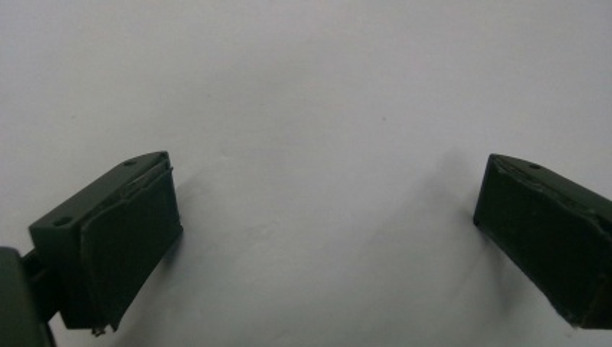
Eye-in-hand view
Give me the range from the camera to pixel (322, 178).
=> around 9.4 cm
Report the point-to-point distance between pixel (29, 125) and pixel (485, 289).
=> around 14.5 cm
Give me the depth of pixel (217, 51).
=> around 11.3 cm
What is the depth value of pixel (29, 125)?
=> around 9.8 cm
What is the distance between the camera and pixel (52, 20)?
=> around 11.6 cm
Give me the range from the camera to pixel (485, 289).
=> around 8.5 cm
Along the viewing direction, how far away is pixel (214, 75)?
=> around 10.9 cm
